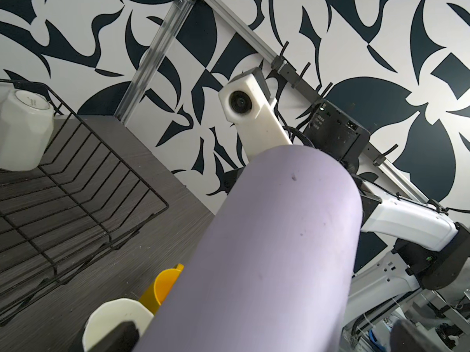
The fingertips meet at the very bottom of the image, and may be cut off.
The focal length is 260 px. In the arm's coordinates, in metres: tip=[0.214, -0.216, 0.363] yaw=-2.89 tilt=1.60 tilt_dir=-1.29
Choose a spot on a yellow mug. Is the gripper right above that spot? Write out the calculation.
Yellow mug: pixel (152, 299)
Where the gripper would land: below the image
Offset right in the image ~ 0.004 m
Offset up in the image ~ 0.225 m
Image right, in the arm's axes = (cos(yaw), sin(yaw)) = (cos(-2.89), sin(-2.89)) = (-0.969, -0.249)
Image up, in the arm's axes = (-sin(yaw), cos(yaw)) = (0.249, -0.969)
Move = offset right * image right + offset up * image up = 0.004 * (-0.969, -0.249) + 0.225 * (0.249, -0.969) = (0.052, -0.219) m
New position = tip + move = (0.214, -0.216) + (0.052, -0.219) = (0.266, -0.435) m
Length of the move = sqrt(0.052**2 + (-0.219)**2) = 0.225 m
Lined up (within 0.02 m)? 0.225 >= 0.02, so no
